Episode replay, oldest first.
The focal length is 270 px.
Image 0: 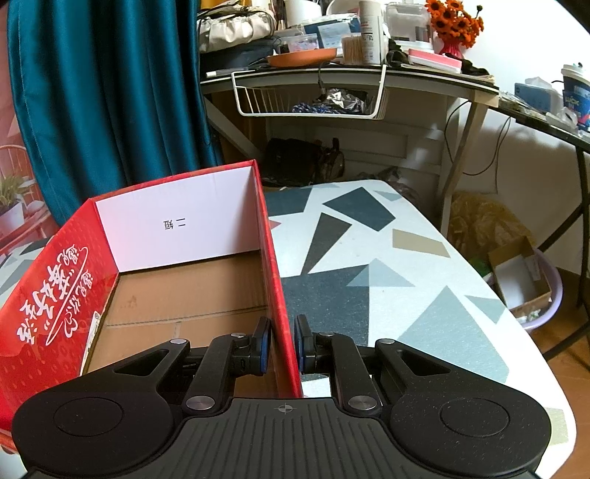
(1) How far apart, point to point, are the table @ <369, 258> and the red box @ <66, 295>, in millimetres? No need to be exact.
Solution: approx. 368 millimeters
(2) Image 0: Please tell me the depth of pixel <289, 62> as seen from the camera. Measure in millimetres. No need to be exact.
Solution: approx. 477 millimeters
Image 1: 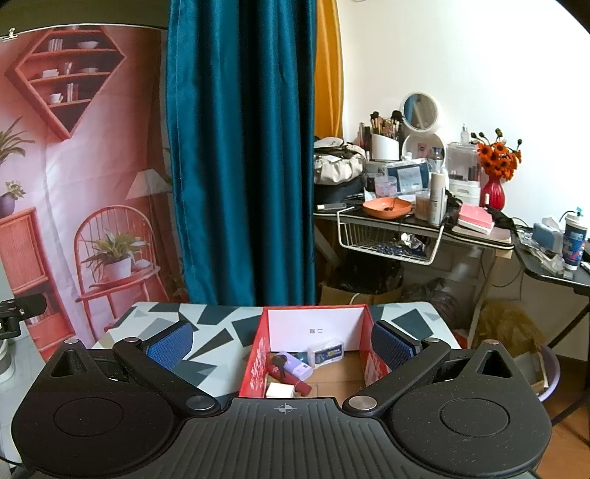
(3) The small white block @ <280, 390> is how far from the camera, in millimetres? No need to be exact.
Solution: approx. 490 millimeters
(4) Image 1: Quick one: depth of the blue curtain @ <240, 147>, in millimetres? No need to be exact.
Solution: approx. 692 millimeters
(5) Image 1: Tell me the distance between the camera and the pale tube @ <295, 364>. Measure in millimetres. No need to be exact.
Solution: approx. 558 millimeters
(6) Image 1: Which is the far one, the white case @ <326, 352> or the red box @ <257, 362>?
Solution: the white case
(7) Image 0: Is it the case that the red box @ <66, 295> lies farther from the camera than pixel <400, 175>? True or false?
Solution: false
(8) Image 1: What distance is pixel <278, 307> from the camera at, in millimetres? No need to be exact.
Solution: approx. 602 millimeters
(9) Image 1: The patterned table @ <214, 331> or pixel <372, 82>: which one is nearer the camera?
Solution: the patterned table @ <214, 331>
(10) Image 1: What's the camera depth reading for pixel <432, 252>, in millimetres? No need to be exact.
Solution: approx. 738 millimeters
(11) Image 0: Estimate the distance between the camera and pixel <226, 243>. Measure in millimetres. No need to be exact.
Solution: approx. 350 millimeters
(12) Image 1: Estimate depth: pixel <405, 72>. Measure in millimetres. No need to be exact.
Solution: approx. 963 millimeters
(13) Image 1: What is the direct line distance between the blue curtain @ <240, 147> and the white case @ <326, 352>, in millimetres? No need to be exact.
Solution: approx. 559 millimeters
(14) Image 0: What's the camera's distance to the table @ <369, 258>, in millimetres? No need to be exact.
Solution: approx. 356 millimeters
